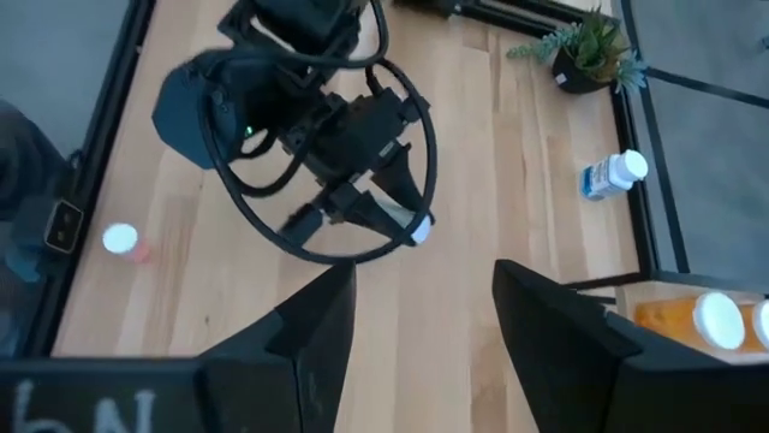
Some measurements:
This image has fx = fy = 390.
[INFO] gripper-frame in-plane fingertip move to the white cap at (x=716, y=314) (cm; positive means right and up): [+26.2, -13.3]
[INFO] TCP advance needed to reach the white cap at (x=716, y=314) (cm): 17.3
